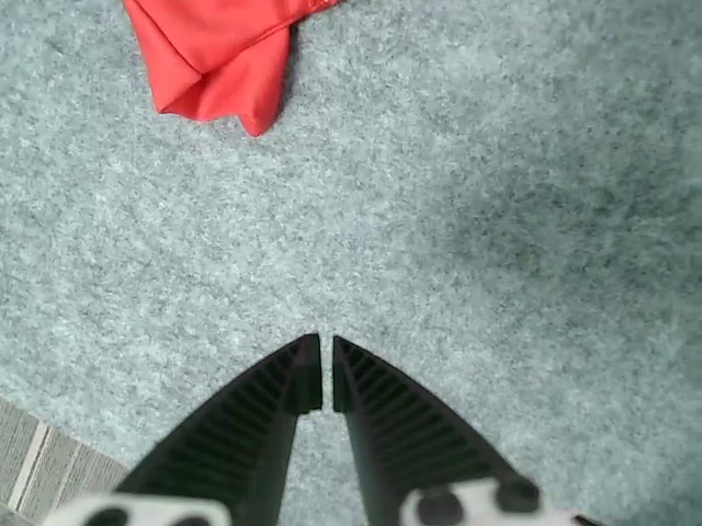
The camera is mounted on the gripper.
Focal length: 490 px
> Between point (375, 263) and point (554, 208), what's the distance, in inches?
2.7 inches
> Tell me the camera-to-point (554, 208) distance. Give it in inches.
7.2 inches
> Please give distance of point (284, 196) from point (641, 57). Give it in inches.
5.3 inches
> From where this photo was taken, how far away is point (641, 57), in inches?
6.6 inches
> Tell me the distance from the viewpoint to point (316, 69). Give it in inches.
7.3 inches
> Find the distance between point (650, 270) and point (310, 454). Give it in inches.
6.1 inches
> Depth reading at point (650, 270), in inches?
7.1 inches
